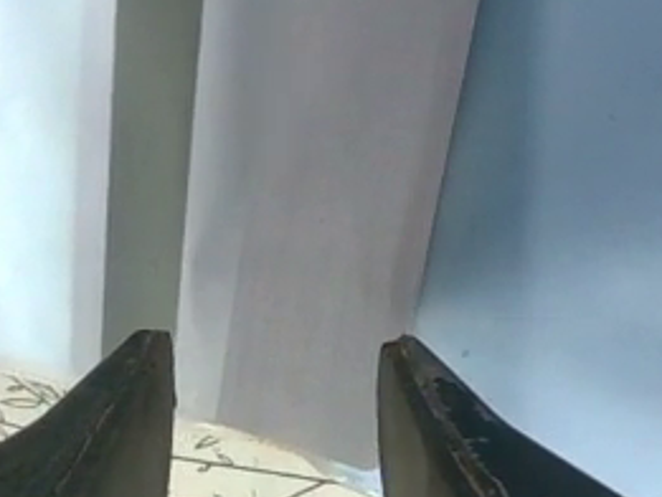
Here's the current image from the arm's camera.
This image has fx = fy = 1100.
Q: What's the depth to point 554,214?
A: 15 cm
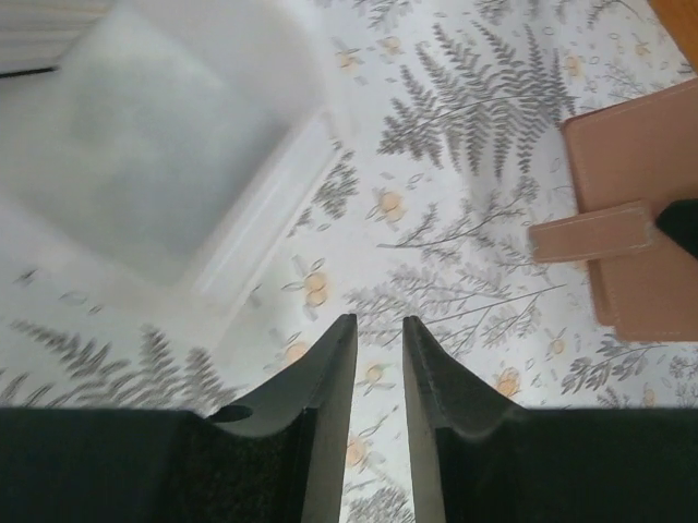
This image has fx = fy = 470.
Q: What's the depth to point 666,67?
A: 35 cm
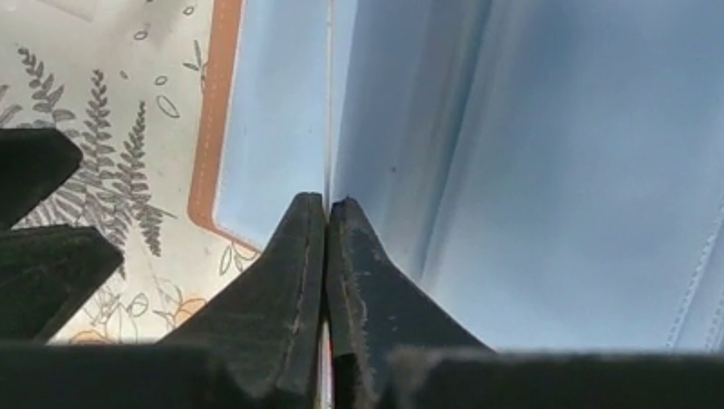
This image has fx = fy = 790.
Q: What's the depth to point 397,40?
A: 18 cm
